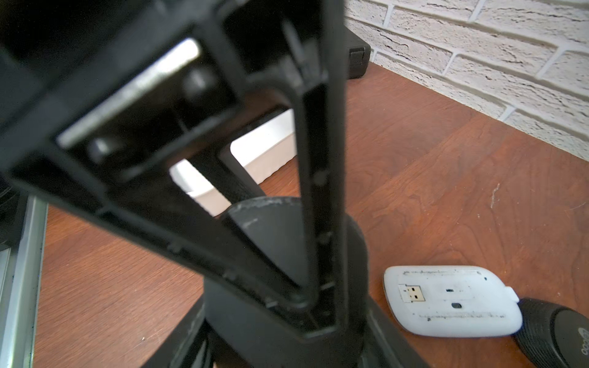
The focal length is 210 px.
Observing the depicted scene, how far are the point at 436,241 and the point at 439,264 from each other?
0.085 ft

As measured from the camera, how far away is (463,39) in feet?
1.289

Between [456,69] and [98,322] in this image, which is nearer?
[98,322]

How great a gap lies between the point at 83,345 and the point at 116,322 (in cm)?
2.8

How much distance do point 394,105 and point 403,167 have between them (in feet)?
0.507

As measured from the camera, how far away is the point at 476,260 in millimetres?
227

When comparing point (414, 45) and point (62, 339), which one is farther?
point (414, 45)

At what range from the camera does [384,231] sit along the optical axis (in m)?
0.249

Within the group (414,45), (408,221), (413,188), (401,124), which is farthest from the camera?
(414,45)

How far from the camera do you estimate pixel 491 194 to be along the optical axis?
279 millimetres

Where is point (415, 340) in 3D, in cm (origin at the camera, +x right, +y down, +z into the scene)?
(11.8, 13.4, 18.6)

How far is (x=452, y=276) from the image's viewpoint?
0.193 meters

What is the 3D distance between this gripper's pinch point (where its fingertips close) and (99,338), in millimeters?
217

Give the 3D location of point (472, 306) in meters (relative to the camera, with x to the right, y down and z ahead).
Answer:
(0.164, 0.102, 0.179)

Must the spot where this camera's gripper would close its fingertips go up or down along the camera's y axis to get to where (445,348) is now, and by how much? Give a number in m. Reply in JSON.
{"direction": "down", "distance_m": 0.087}

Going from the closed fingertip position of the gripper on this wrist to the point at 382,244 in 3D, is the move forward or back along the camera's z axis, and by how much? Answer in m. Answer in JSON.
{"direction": "forward", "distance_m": 0.144}

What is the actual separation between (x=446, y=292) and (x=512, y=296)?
0.185ft

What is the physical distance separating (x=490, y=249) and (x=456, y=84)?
0.346 meters

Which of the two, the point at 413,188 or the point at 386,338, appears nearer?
the point at 386,338

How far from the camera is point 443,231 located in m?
0.247

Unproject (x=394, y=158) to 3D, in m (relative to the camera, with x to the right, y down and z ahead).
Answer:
(0.171, -0.032, 0.321)

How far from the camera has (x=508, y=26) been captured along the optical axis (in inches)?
13.38

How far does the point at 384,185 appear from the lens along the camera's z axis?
0.291 m

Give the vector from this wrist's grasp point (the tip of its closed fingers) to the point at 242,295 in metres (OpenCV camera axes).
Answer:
(-0.013, -0.020, -0.036)

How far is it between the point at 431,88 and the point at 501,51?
4.25 inches

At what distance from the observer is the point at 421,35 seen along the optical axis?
1.478 ft

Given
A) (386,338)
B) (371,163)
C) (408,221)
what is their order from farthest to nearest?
(371,163) > (408,221) > (386,338)
